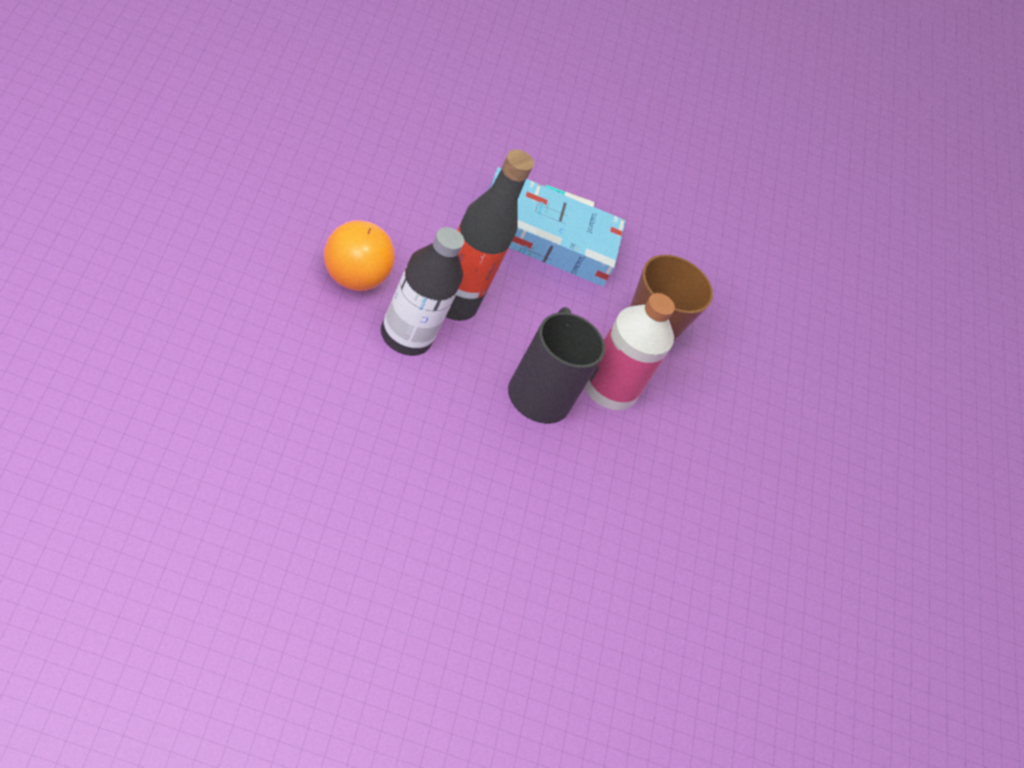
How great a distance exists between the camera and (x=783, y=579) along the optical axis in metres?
1.751

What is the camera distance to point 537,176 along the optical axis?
2.025m

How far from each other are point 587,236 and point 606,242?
25 millimetres

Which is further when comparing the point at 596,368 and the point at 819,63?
the point at 819,63

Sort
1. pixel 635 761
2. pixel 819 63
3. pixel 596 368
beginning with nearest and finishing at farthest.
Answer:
1. pixel 635 761
2. pixel 596 368
3. pixel 819 63

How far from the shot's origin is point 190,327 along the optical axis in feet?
5.537

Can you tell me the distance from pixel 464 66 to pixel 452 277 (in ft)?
1.720

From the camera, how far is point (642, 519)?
1736 mm

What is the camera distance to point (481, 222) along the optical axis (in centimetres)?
171.6

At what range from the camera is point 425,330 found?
1.736m

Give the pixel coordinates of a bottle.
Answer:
(632, 353)

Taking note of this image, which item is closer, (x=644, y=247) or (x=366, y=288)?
(x=366, y=288)

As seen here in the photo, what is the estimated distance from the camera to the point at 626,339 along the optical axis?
1.745 m

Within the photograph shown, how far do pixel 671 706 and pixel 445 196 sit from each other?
694 millimetres

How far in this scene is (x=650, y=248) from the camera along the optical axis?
201.3 centimetres

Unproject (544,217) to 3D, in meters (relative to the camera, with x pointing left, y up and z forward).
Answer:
(-0.039, 0.201, 1.925)

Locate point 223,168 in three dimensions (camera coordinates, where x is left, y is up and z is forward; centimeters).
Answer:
(33.4, 24.9, 184.7)

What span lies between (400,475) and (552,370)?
0.199 meters
